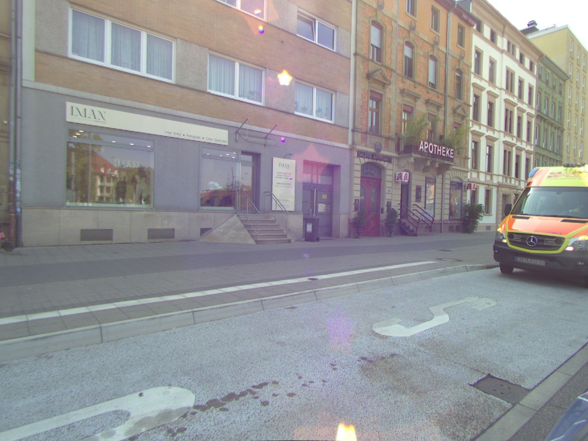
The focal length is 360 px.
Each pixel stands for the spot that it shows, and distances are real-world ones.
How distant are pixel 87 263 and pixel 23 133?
499 centimetres

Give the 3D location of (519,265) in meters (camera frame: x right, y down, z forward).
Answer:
(5.01, 0.96, 8.10)

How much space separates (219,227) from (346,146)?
26.9 ft

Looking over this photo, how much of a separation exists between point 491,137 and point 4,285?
31.9m

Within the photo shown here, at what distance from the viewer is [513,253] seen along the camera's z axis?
8109 mm

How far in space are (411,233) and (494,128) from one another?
14.9 meters

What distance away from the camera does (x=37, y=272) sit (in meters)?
6.88

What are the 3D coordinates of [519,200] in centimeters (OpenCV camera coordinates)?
(564, -47, 908)

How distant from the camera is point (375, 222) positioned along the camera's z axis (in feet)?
66.8

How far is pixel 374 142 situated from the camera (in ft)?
64.2

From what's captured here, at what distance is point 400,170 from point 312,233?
8.29 m

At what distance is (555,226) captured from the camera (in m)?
7.56

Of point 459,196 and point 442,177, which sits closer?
point 442,177

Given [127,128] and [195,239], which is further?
[195,239]

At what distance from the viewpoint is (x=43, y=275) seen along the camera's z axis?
6.65 m

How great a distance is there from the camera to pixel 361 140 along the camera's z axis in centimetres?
1890

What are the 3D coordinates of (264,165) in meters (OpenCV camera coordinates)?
(-1.23, -2.23, 15.44)

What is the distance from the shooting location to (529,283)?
24.4 ft

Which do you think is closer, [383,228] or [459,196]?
[383,228]

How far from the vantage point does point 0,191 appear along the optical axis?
9.98 metres

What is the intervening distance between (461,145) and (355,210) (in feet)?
32.9

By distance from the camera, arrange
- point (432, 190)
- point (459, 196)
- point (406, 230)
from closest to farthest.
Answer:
point (406, 230) < point (432, 190) < point (459, 196)

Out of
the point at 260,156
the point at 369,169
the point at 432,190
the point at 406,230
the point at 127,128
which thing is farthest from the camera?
the point at 432,190
